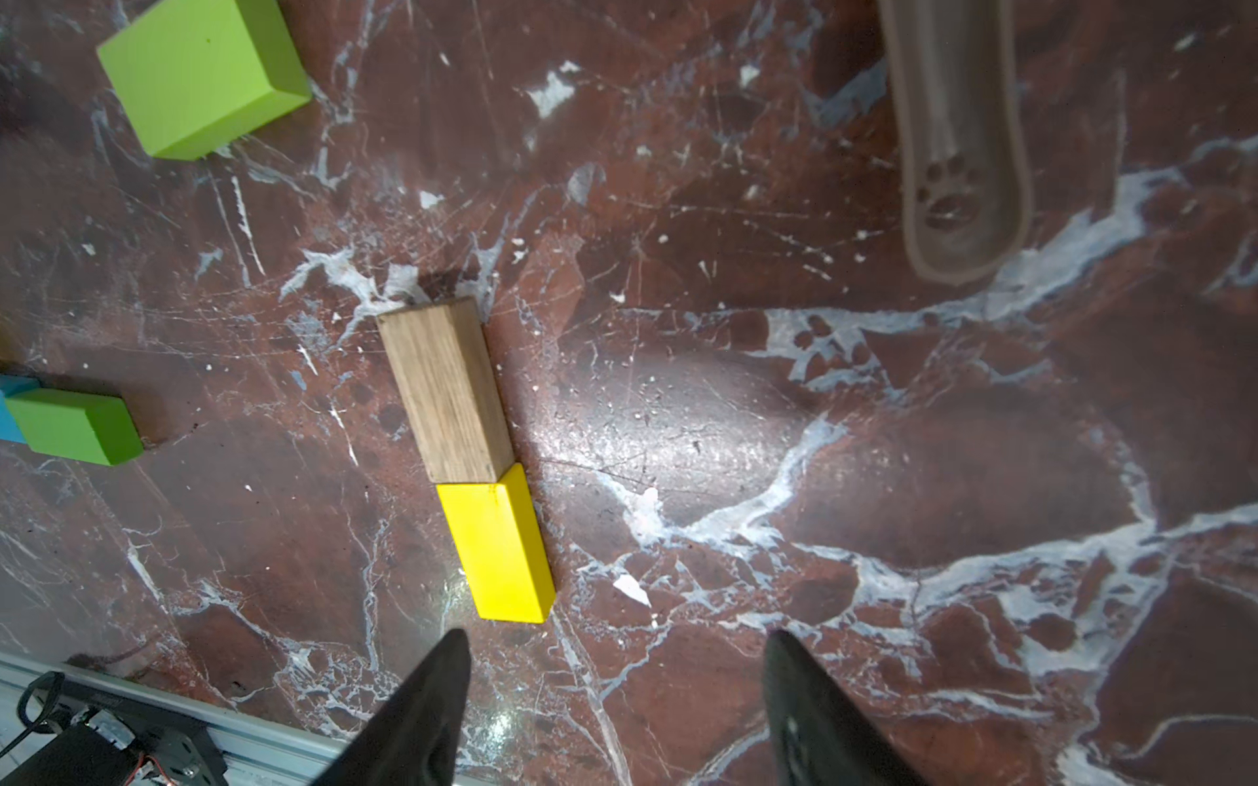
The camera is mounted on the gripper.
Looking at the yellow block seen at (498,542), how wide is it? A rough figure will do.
3 centimeters
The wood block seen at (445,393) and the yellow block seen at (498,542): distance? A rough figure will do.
About 6 centimeters, straight-line.
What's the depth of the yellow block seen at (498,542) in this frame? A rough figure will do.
Maybe 17 centimeters.
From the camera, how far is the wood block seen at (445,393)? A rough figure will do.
Close to 15 centimeters.
